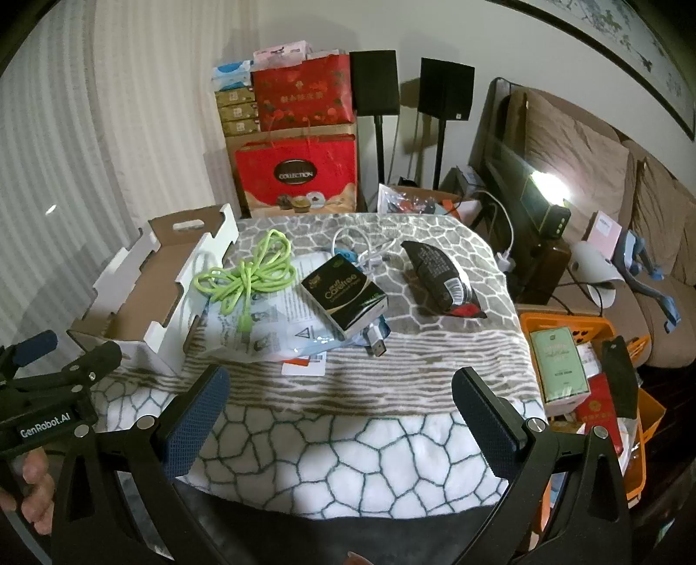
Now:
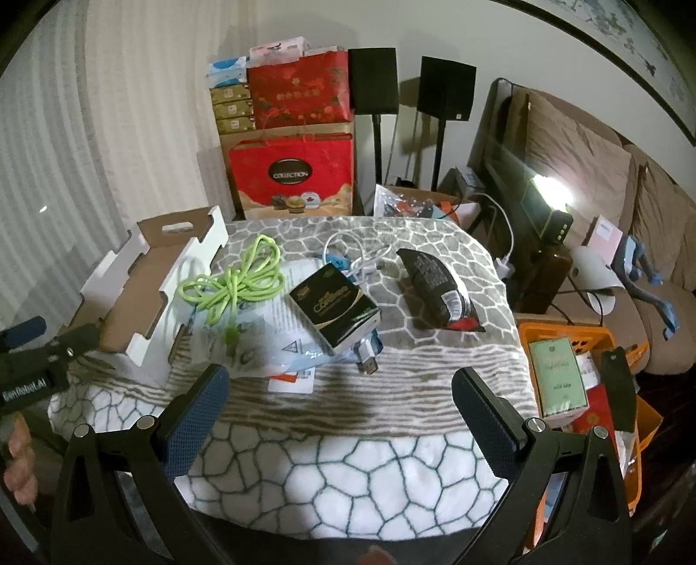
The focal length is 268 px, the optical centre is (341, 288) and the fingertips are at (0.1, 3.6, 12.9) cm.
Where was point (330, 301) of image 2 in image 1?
[341, 288]
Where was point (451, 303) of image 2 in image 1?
[453, 289]
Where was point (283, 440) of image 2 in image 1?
[297, 421]
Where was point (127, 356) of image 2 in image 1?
[144, 343]
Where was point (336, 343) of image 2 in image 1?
[346, 326]
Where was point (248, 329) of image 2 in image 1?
[261, 318]
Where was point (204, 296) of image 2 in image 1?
[217, 287]
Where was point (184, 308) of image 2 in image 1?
[199, 300]
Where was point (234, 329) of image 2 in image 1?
[248, 318]
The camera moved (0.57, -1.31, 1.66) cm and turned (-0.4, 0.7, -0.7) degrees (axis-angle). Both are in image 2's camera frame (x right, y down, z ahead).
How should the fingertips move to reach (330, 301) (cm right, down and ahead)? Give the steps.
Same point in image 1: (341, 288)
Lens distortion: small
Corrected for the turn = (341, 288) rotated by (0.4, -0.7, 0.7) degrees = (338, 286)
Shift in y = 286 - 301 = -15 px
Pixels from centre = 286 - 288 = -2 px
Depth = (focal length · move down - pixels from centre · move ahead) / shift = (268 · (-1.31) - (-2) · 1.66) / (-15) = (-351.08 - (-3.32)) / (-15) = -347.76 / (-15) = 23.2 cm
Right of the camera = (x - centre x) · depth / focal length = (330 - 341) · 23.2 / 268 = -1.0 cm
Down from the camera = (y - centre y) · depth / focal length = (301 - 288) · 23.2 / 268 = 1.1 cm
Offset = (right, down, depth) - fingertips = (-1.0, 1.1, 23.2) - (0.1, 3.6, 12.9) = (-1.1, -2.5, 10.3) cm
Between the fingers? no
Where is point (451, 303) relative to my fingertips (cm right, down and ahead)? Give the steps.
Same point in image 1: (453, 289)
Lens distortion: small
Corrected for the turn = (453, 289) rotated by (0.4, -0.7, 0.7) degrees = (449, 288)
Shift in y = 288 - 303 = -15 px
Pixels from centre = 288 - 288 = 0 px
Depth = (focal length · move down - pixels from centre · move ahead) / shift = (268 · (-1.31) - 0 · 1.66) / (-15) = (-351.08 - 0) / (-15) = -351.08 / (-15) = 23.4 cm
Right of the camera ≈ 10.2 cm
Down from the camera ≈ 1.4 cm
Offset = (right, down, depth) - fingertips = (10.2, 1.4, 23.4) - (0.1, 3.6, 12.9) = (10.1, -2.2, 10.5) cm
Between the fingers? no
